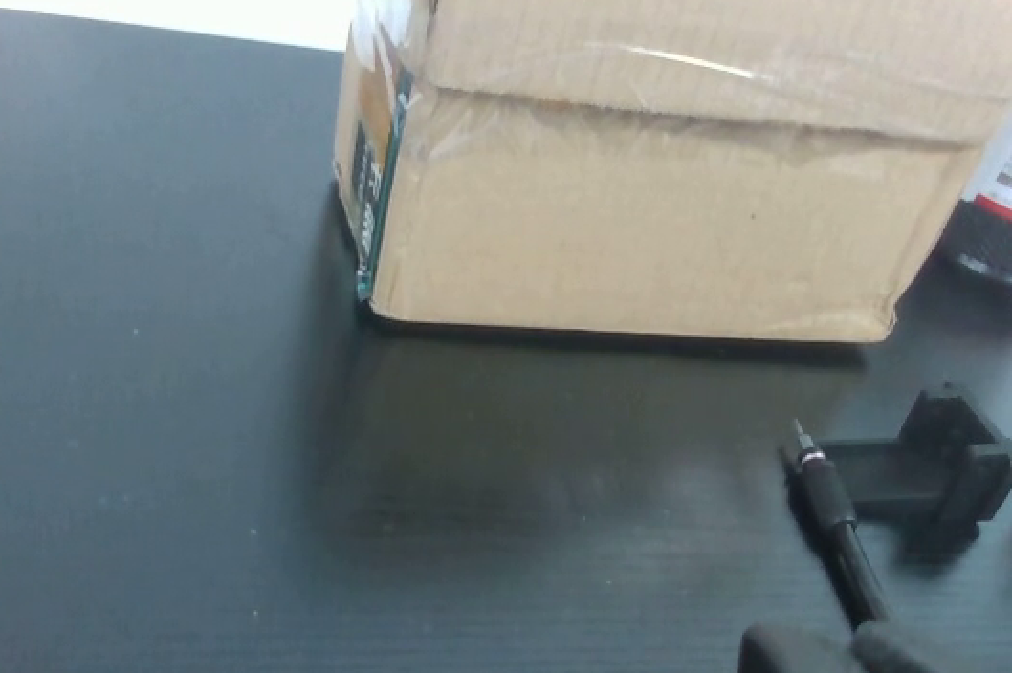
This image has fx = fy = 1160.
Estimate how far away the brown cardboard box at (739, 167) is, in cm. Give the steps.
Actual size ~ 22.8 cm
Endpoints: (333, 167), (976, 167)
Size in pixels = 976 - 333 = 643 px
Depth = focal length * actual size / size in pixels = 1160 * 22.8 / 643 = 41.1 cm
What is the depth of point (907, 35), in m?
0.348
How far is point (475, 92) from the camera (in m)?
0.347
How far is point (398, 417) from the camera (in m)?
0.366
